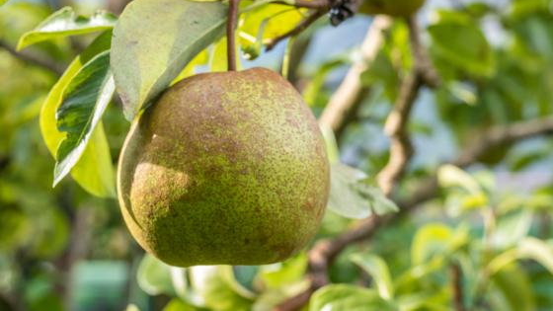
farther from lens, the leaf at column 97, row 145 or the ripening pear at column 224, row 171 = the leaf
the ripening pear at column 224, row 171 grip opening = 0.077 metres
